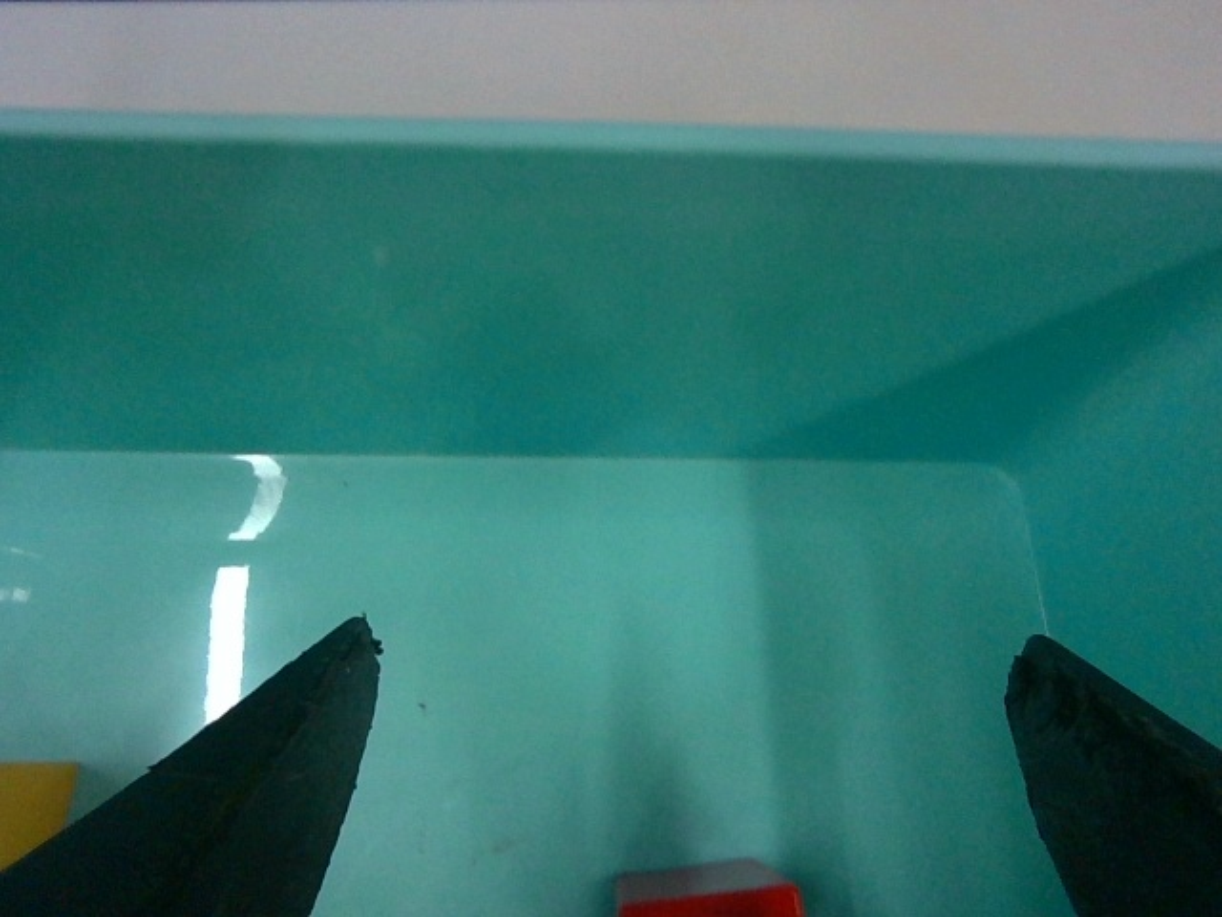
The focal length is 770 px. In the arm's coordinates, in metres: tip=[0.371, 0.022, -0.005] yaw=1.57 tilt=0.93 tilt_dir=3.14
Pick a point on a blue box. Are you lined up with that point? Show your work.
Blue box: pixel (575, 308)
Where the gripper would land, going straight down: (663, 714)
Offset right in the image ≈ -0.019 m
Offset up in the image ≈ 0.061 m
Image right, in the arm's axes = (cos(yaw), sin(yaw)) = (cos(1.57), sin(1.57)) = (0.001, 1.000)
Image up, in the arm's axes = (-sin(yaw), cos(yaw)) = (-1.000, 0.001)
Move = offset right × image right + offset up × image up = -0.019 × (0.001, 1.000) + 0.061 × (-1.000, 0.001) = (-0.061, -0.019) m
Goal = tip + move = (0.371, 0.022) + (-0.061, -0.019) = (0.310, 0.003) m
Distance to move = √((-0.061)² + (-0.019)²) = 0.064 m
Lined up (within 0.02 m)? 0.064 ≥ 0.02, so no
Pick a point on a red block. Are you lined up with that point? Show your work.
Red block: pixel (707, 891)
Where the gripper would land, going straight down: (663, 714)
Offset right in the image ≈ 0.006 m
Offset up in the image ≈ -0.032 m
Image right, in the arm's axes = (cos(yaw), sin(yaw)) = (cos(1.57), sin(1.57)) = (0.001, 1.000)
Image up, in the arm's axes = (-sin(yaw), cos(yaw)) = (-1.000, 0.001)
Move = offset right × image right + offset up × image up = 0.006 × (0.001, 1.000) + (-0.032) × (-1.000, 0.001) = (0.032, 0.006) m
Goal = tip + move = (0.371, 0.022) + (0.032, 0.006) = (0.403, 0.028) m
Distance to move = √(0.032² + 0.006²) = 0.033 m
Lined up (within 0.02 m)? 0.033 ≥ 0.02, so no
